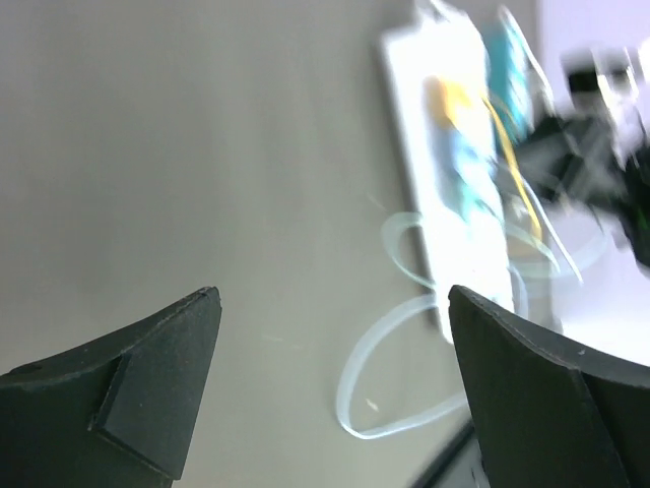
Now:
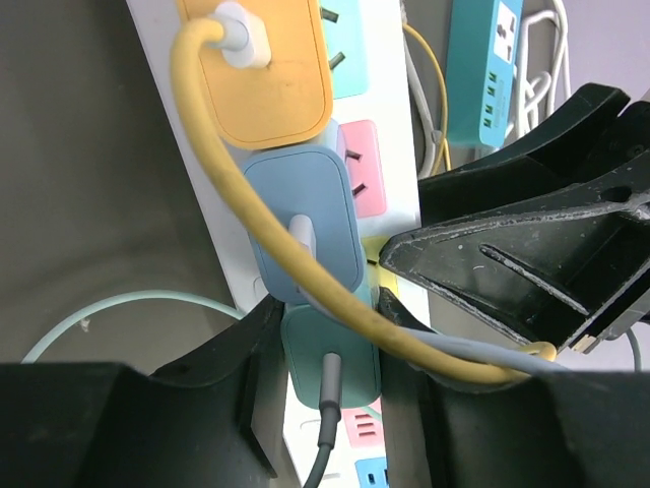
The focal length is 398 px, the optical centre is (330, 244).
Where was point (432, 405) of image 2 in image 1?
on the gripper
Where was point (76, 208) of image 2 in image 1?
[384, 164]
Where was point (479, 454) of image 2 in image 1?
on the gripper
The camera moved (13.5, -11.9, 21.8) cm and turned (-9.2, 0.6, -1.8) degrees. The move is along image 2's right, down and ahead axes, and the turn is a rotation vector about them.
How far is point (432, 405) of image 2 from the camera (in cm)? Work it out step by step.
Same point in image 1: it moves with the camera, so can't triangulate
Depth: about 6.0 cm
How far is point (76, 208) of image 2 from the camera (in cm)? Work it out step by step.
Same point in image 1: (384, 164)
Lens distortion: small
Without the rotation = (384, 164) rotated by (9.2, -0.6, 1.8) degrees = (386, 97)
Disparity in x = 386 - 76 = 310 px
Pixels from centre = 386 - 330 = 56 px
Depth = (focal length * move right - pixels from centre * move ahead) / disparity = (398 * 13.5 - 56 * 21.8) / 310 = (5373 - 1220.8) / 310 = 4152.2 / 310 = 13.4 cm
